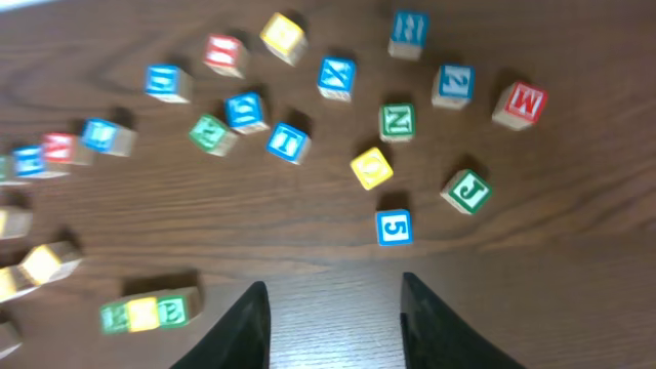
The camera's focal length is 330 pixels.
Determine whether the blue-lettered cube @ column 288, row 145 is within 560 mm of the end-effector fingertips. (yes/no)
Yes.

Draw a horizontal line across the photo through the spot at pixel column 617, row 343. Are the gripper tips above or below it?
In the photo, the gripper tips are above the spot at pixel column 617, row 343.

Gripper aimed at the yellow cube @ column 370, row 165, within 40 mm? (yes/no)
No.

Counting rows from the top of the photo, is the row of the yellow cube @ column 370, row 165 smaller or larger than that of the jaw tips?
The row number is smaller for the yellow cube @ column 370, row 165.

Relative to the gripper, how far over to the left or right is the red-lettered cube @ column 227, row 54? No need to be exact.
Centering the tool tip on the red-lettered cube @ column 227, row 54 calls for a sideways translation of 99 mm left.

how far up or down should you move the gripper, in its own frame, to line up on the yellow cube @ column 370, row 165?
For the arm to point straight at the yellow cube @ column 370, row 165, its up/down shift in the gripper's own frame is 43 mm down.

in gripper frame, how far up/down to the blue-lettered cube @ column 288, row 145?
The up/down offset of the blue-lettered cube @ column 288, row 145 from the tool axis, in the gripper frame, is 28 mm down.

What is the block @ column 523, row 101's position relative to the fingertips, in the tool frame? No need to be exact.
The hand-frame displacement from the fingertips to the block @ column 523, row 101 is 178 mm right, 14 mm up and 232 mm forward.

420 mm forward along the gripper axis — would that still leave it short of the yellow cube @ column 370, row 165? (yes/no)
No.

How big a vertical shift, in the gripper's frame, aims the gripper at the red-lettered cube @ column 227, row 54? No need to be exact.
In the wrist camera image, the vertical offset of the red-lettered cube @ column 227, row 54 from the gripper's pointing line is 50 mm up.

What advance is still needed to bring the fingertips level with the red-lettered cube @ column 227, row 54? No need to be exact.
The along-axis distance from the fingertips to the red-lettered cube @ column 227, row 54 works out to 280 mm.

